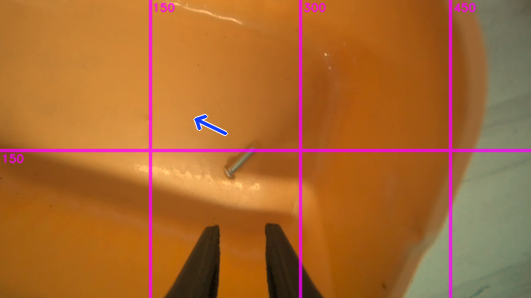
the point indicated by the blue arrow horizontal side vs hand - Left
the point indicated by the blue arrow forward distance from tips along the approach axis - 4.9 cm
